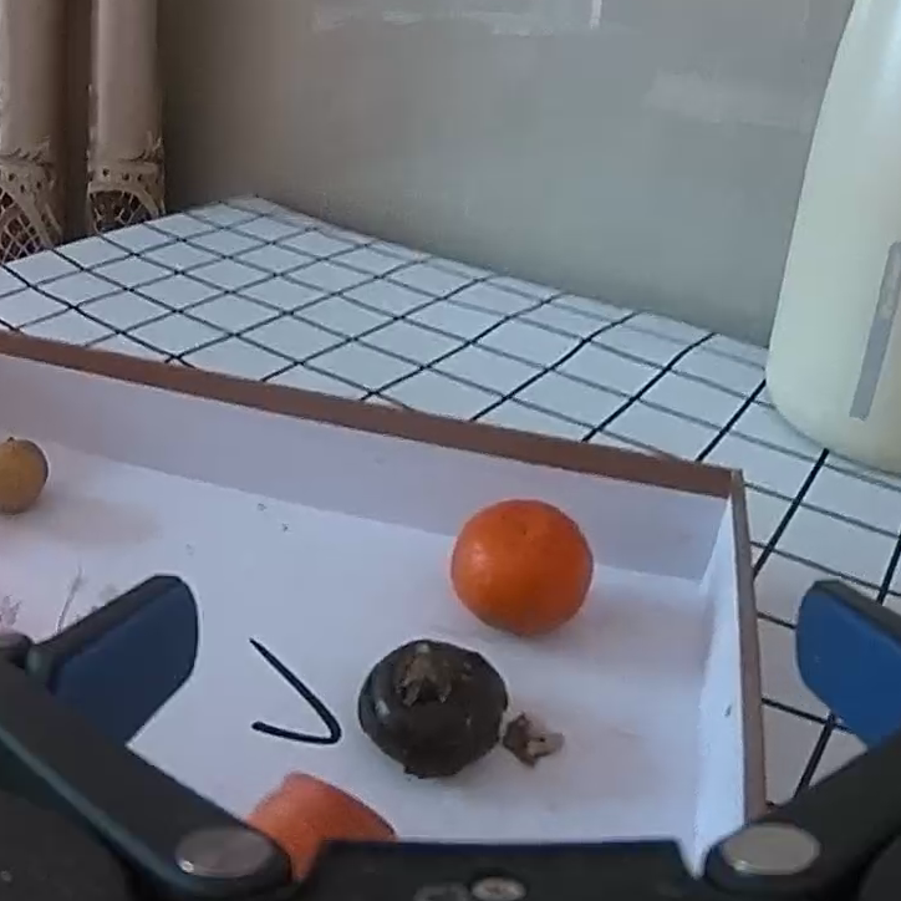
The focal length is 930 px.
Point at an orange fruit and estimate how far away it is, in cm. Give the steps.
Location: (519, 551)
Opposite edges: (453, 549), (590, 583)
Apparent size = √((590 − 453)² + (583 − 549)²) = 141 px
Real size ≈ 4.2 cm
Depth = focal length × real size / apparent size = 930 × 4.2 / 141 = 27.7 cm
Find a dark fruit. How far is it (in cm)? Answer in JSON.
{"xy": [429, 703], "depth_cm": 22.3}
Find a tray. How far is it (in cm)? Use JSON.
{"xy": [311, 518], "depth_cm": 32.3}
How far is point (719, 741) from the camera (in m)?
0.218
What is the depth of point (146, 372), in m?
0.327
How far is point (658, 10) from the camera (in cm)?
50.7
